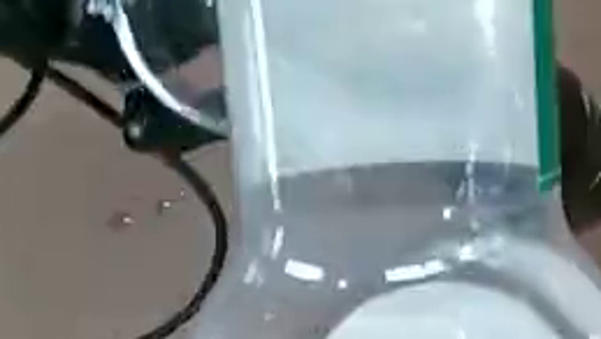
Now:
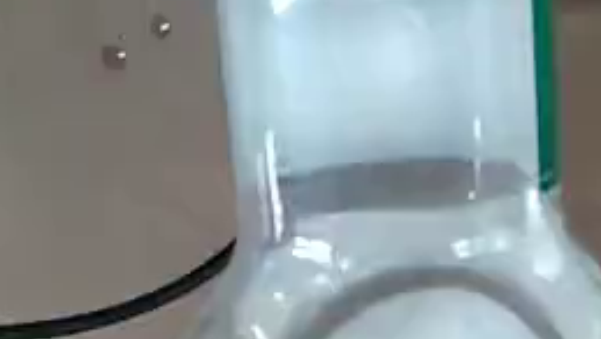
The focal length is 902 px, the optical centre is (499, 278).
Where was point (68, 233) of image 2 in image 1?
out of view
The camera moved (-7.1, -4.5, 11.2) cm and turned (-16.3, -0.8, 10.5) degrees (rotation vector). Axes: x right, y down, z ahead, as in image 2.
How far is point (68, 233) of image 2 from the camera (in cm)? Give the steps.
Same point in image 1: out of view, so can't triangulate
Depth ~ 67.1 cm
